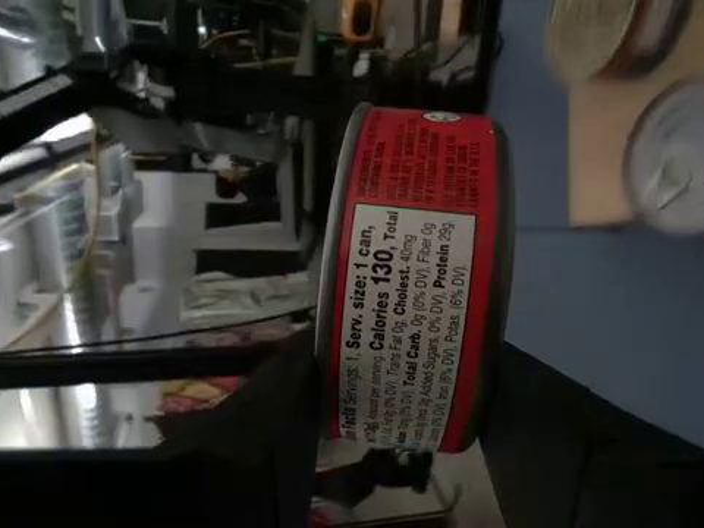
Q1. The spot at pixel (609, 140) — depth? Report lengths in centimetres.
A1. 34.5

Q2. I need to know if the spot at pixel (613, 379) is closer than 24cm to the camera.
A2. no

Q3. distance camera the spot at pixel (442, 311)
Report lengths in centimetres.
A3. 8.4

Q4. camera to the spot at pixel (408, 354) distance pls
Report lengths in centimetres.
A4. 8.6

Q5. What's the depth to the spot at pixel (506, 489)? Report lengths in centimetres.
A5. 8.2

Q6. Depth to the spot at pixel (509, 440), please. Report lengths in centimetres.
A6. 8.1

